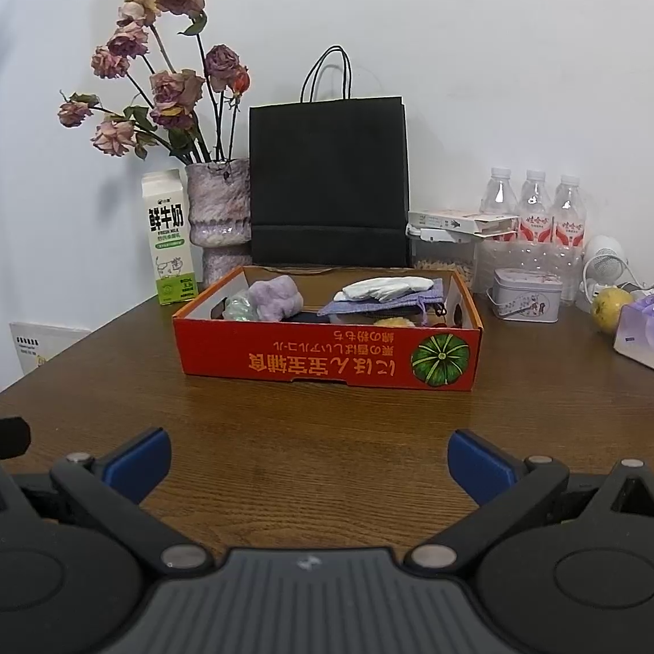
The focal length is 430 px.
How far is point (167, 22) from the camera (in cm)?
67.9
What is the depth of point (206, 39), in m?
0.679
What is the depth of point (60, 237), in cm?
96.8
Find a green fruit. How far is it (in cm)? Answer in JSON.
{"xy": [441, 359], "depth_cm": 40.9}
